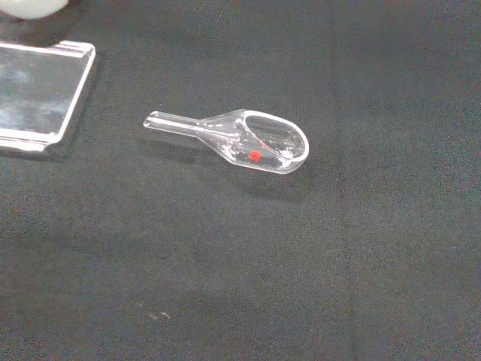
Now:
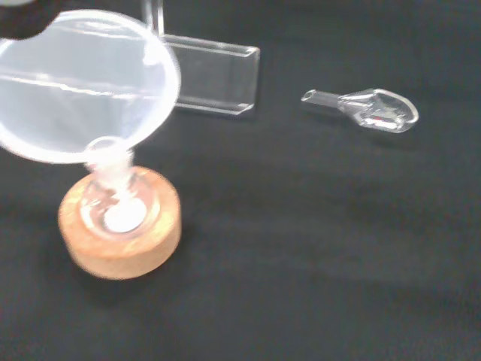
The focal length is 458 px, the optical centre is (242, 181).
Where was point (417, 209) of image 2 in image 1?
[291, 304]
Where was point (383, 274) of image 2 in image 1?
out of view
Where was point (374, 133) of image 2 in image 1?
[249, 174]
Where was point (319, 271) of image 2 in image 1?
out of view
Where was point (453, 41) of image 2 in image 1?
[377, 35]
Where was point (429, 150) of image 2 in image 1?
[323, 199]
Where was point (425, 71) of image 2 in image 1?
[333, 77]
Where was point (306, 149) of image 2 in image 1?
[135, 205]
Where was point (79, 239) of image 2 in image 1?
out of view
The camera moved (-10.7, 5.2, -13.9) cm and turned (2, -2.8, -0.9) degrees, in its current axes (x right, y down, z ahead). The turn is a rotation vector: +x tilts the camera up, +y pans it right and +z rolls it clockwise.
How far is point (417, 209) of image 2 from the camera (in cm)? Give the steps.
In image 1: (291, 304)
Lens distortion: small
With the camera's turn undone = (291, 304) rotated by (-2, 2.8, 0.9) degrees = (312, 323)
Shift in y = 323 - 209 = 114 px
Pixels from centre = 323 - 181 = 142 px
Depth = (focal length * move down - pixels from centre * move ahead) / shift = (458 * 5.2 - 142 * (-13.9)) / 114 = (2381.6 - (-1973.8)) / 114 = 4355.4 / 114 = 38.2 cm
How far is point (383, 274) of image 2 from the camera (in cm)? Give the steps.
In image 1: out of view, so can't triangulate
Depth ≈ 34.0 cm
